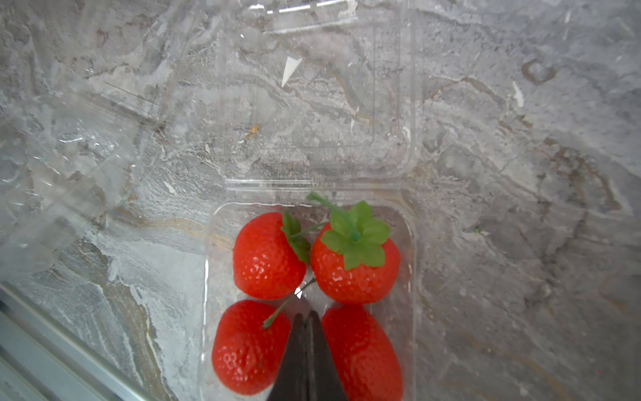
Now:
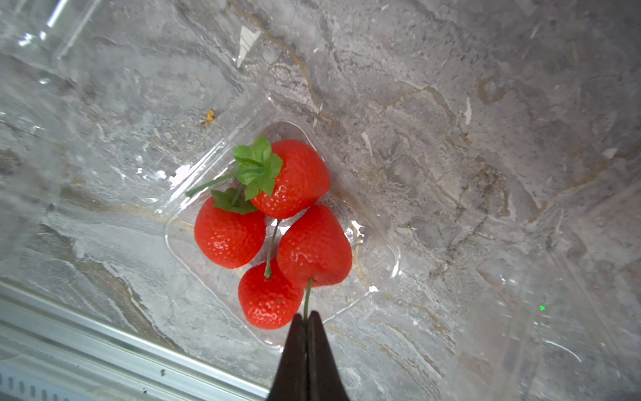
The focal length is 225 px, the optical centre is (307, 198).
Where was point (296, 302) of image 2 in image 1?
moved
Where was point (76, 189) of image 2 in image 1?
[129, 206]
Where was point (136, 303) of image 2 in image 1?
[150, 341]
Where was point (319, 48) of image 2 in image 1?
[353, 62]
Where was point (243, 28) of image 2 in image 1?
[288, 58]
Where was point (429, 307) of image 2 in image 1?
[540, 361]
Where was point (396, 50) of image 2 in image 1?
[425, 53]
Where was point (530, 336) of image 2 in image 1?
out of view
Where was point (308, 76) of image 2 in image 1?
[344, 85]
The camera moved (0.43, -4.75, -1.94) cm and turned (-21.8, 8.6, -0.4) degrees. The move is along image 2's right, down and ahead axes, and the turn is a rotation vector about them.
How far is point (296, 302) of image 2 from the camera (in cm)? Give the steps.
Match in image 1: it moved, so can't triangulate
Depth by eye ≈ 13.2 cm
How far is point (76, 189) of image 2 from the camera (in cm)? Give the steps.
Match in image 1: (129, 206)
Lens distortion: small
Without the rotation = (129, 206) rotated by (21.8, -8.6, 0.4) degrees = (50, 109)
Disparity in y = 109 - 189 = -80 px
Pixels from centre = 109 - 198 = -89 px
Depth = (focal length * move down - pixels from centre * move ahead) / disparity = (225 * (-4.75) - (-89) * (-1.94)) / (-80) = (-1068.75 - 172.66) / (-80) = -1241.41 / (-80) = 15.5 cm
